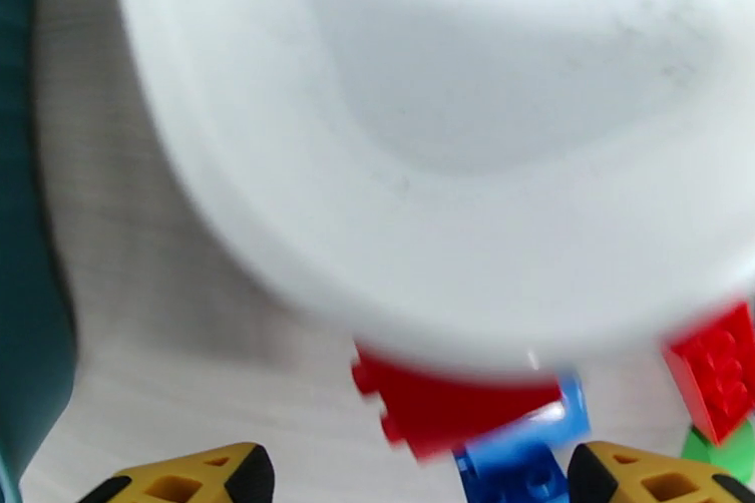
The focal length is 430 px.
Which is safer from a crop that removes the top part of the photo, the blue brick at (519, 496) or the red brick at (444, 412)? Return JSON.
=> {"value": "the blue brick"}
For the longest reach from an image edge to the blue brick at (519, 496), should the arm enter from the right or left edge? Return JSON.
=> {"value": "left"}
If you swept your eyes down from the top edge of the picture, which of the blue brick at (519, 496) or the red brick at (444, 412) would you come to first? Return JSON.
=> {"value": "the red brick"}
